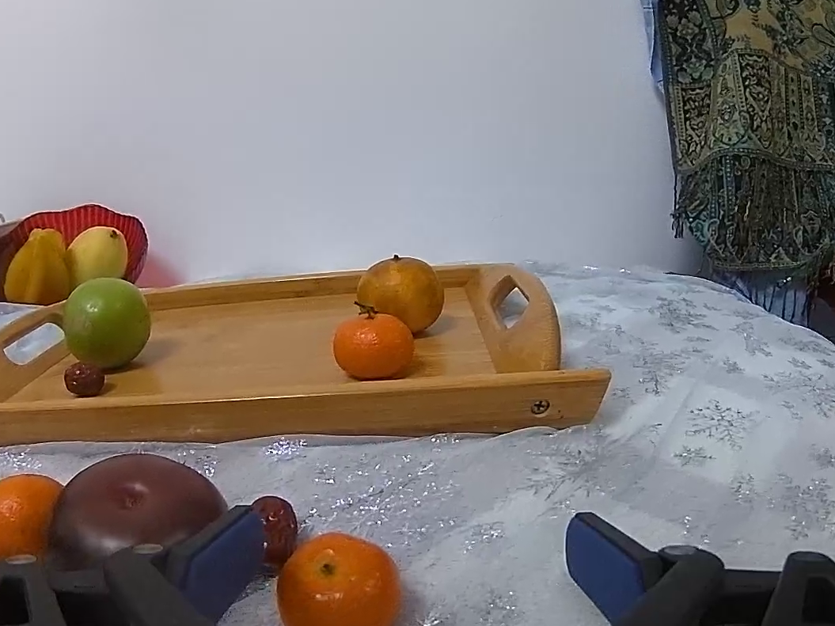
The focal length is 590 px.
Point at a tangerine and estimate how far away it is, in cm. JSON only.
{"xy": [373, 346], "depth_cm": 29.7}
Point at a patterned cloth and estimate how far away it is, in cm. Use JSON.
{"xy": [803, 3], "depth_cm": 57.4}
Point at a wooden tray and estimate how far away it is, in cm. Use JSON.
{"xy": [236, 360], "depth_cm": 35.4}
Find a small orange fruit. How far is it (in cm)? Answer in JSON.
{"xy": [337, 586], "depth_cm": 15.3}
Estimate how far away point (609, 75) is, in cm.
70.9
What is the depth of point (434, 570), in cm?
18.9
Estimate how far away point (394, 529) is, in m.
0.209
